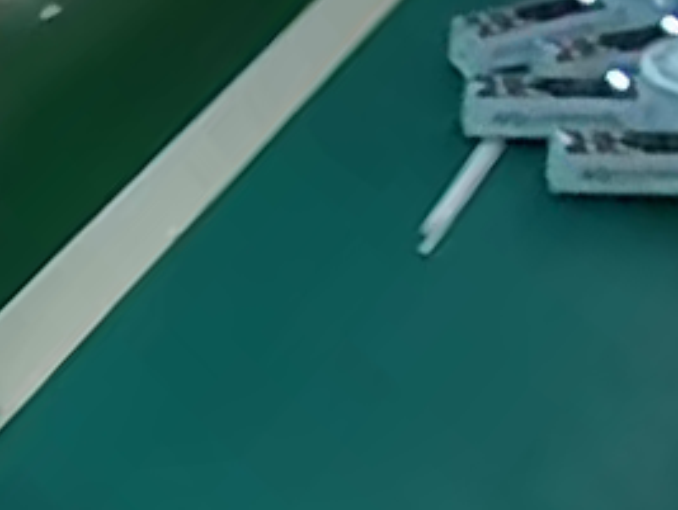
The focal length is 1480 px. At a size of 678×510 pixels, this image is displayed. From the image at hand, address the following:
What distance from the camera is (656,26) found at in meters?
0.898

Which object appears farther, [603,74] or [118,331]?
[603,74]

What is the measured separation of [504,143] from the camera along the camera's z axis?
2.758 ft

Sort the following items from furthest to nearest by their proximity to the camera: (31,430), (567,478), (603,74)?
(603,74)
(567,478)
(31,430)

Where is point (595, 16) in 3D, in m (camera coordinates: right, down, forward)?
(0.153, -0.143, 0.907)

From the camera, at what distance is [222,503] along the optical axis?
0.638 metres

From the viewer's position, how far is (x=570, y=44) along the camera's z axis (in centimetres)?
88.8

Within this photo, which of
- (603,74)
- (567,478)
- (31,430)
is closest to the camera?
(31,430)

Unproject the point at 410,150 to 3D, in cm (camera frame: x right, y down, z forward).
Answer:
(4.0, -6.0, 85.4)

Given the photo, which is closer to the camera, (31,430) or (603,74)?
(31,430)

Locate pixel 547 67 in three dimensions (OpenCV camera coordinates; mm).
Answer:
(120, -109, 873)

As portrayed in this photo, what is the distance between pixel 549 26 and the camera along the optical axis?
0.890 meters

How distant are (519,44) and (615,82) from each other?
0.068 metres

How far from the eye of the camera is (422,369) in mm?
729

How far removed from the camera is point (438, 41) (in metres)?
0.896

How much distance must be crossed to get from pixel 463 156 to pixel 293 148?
118 millimetres

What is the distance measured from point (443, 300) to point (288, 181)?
10.6 cm

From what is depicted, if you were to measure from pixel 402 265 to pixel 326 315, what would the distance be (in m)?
0.061

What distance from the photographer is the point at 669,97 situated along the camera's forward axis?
0.828 m

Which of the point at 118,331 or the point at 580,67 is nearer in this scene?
the point at 118,331

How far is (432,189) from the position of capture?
0.848 metres

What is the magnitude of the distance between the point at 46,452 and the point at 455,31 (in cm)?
39.7

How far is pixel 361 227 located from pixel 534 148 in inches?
4.54
